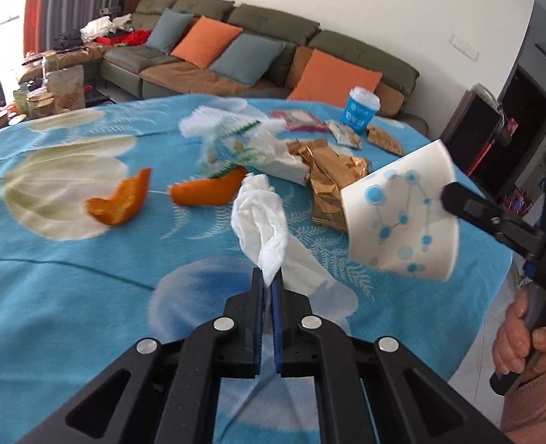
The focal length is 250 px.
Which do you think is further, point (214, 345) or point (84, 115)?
point (84, 115)

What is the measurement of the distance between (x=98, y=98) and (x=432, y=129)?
1.935 m

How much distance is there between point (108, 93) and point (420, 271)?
7.491 ft

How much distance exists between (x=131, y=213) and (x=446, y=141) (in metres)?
1.522

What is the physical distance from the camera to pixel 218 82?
123.1 centimetres

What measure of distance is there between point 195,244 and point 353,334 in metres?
0.135

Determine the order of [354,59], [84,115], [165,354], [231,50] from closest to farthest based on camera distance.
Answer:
[165,354], [84,115], [354,59], [231,50]

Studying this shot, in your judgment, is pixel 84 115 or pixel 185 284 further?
pixel 84 115

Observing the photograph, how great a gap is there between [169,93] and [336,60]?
3.143 feet

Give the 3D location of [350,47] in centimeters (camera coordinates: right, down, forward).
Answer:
(48.2, -104.5, 118.4)

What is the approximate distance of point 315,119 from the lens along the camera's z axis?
0.382m

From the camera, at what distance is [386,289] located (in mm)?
199

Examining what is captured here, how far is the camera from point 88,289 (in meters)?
0.124

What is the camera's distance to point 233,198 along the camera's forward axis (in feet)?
0.706

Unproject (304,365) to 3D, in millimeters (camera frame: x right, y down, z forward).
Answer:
(10, 43, 66)

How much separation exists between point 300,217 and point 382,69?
1.406m

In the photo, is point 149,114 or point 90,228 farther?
point 149,114

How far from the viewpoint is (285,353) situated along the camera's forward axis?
0.068 m

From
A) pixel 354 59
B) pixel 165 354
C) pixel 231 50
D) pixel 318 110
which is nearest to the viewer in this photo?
pixel 165 354

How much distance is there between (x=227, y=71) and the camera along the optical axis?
132.4cm

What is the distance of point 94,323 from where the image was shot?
11.3 cm

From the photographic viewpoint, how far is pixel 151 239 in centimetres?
16.7

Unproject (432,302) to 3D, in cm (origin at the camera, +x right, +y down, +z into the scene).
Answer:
(16.0, 8.2, 20.3)
